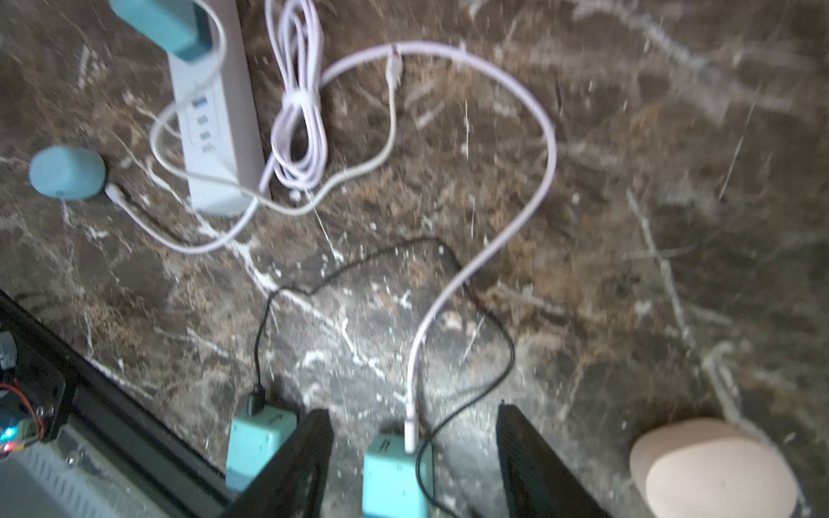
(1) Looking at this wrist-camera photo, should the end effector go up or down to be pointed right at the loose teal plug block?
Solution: down
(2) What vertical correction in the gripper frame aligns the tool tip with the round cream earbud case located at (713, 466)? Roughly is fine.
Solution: down 5 centimetres
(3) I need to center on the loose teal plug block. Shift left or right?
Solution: left
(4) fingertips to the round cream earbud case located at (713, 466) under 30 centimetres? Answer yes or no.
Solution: yes
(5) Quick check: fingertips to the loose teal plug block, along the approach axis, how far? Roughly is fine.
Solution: 4 centimetres
